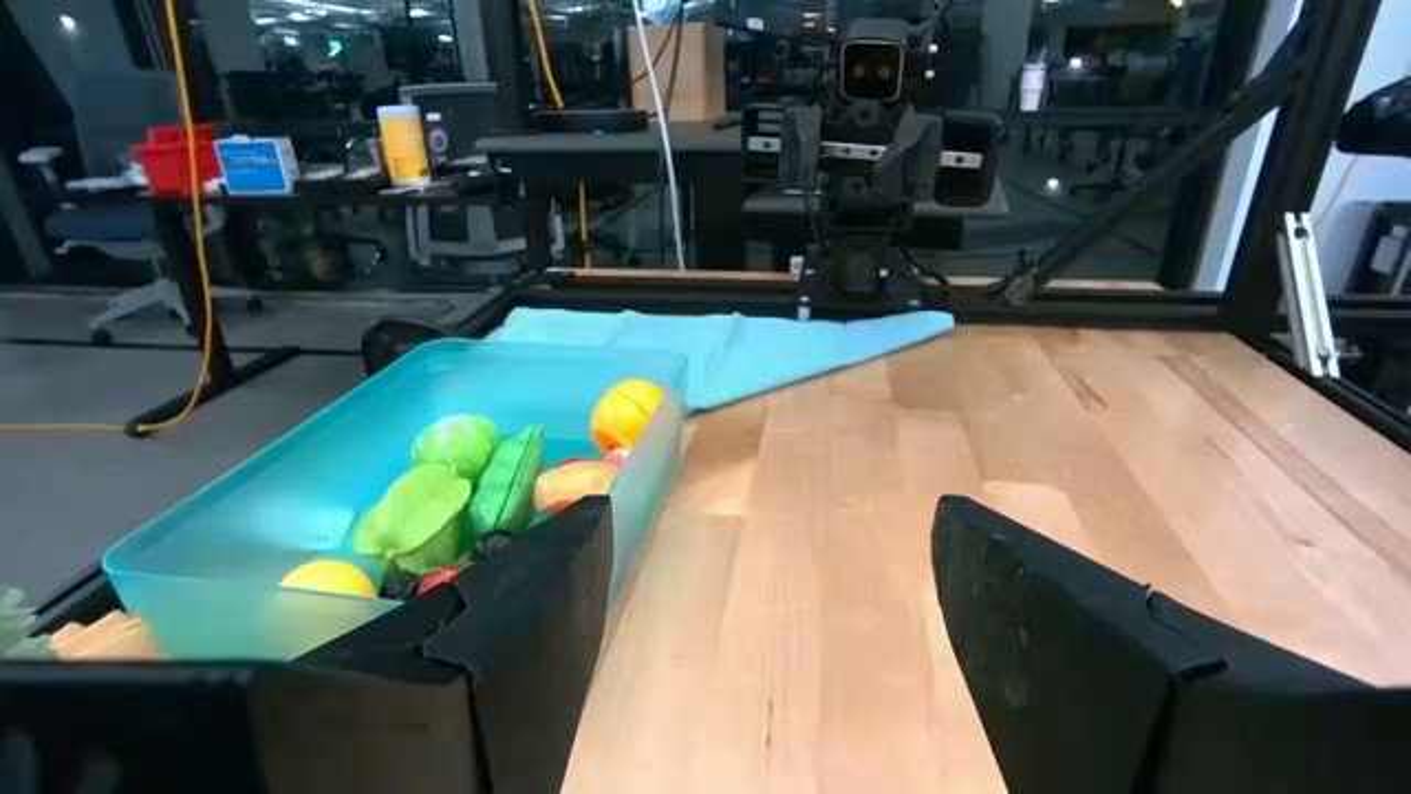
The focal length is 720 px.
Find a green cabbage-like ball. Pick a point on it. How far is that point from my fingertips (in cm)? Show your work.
Where the fingertips would meet: pixel (778, 529), depth: about 11.0 cm
Green cabbage-like ball: pixel (457, 442), depth: about 41.3 cm
Ahead = object depth - fingertip depth = 41.3 - 11.0 = 30.3 cm
Right of the fingertips: about -15.8 cm
Down from the fingertips: about 0.3 cm
Total distance = sqrt(ahead^2 + right^2 + down^2) = sqrt(30.3^2 + (-15.8)^2 + 0.3^2) = 34.2 cm
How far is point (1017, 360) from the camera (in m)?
0.62
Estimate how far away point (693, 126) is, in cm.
118.0
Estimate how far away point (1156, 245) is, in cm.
340.4
